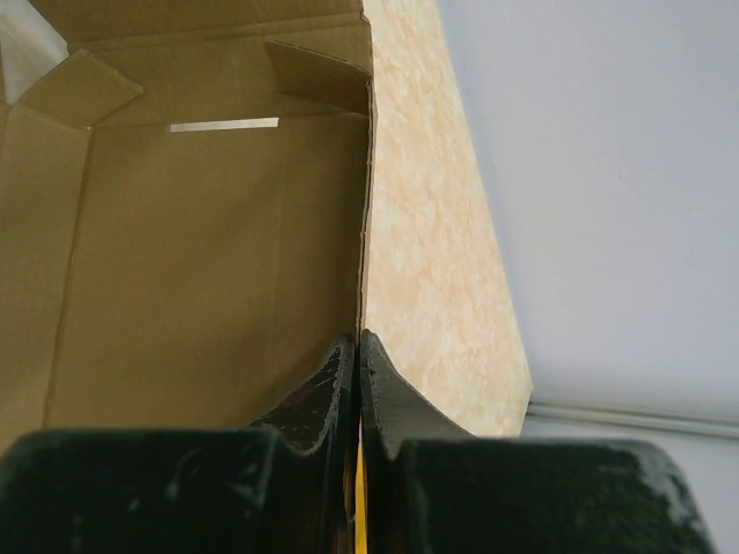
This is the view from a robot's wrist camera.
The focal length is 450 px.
Hey, is the hand aimed at the cardboard near (x=180, y=268) to within about 3 centimetres? Yes or no?
Answer: No.
How far forward until the jaws are level with the cardboard near (x=180, y=268)? Don't use digits.
Answer: Four centimetres.
